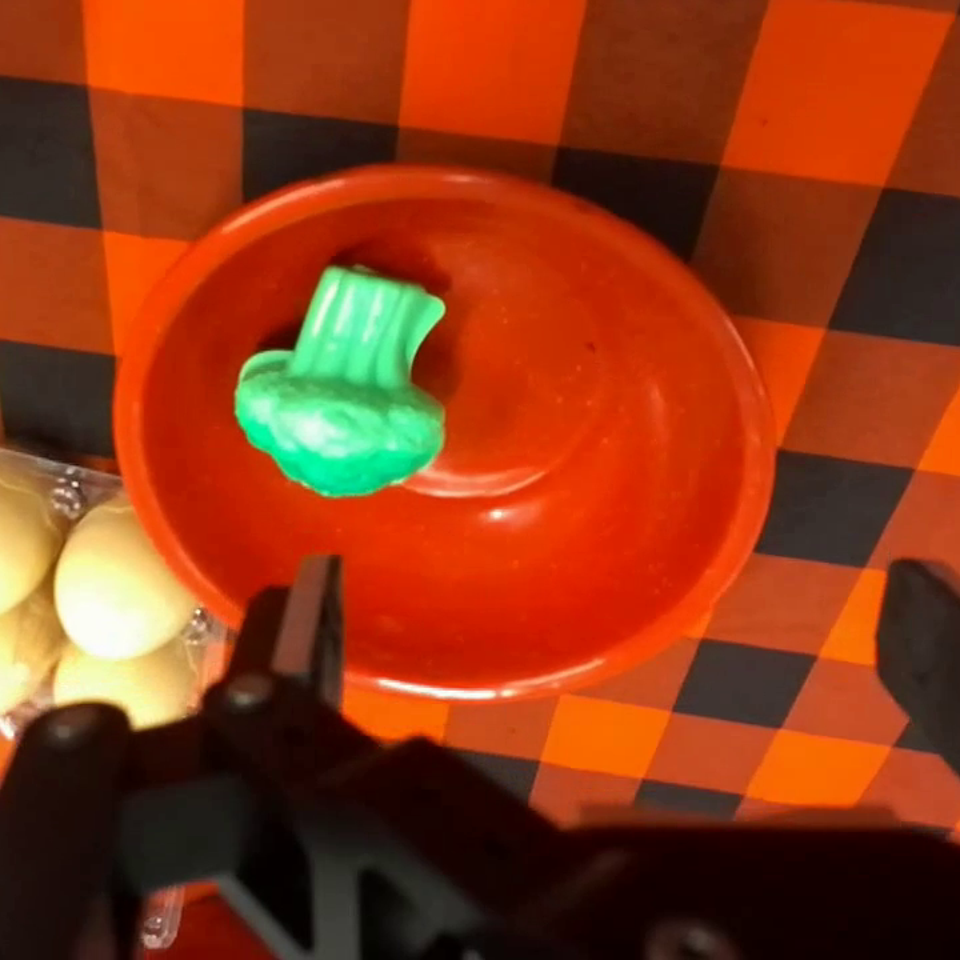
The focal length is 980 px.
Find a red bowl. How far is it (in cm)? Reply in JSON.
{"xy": [635, 588], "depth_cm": 26.9}
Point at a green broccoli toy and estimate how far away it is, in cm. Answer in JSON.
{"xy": [342, 402], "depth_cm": 24.2}
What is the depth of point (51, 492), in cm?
29.0
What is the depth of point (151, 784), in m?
0.107
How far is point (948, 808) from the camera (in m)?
0.372
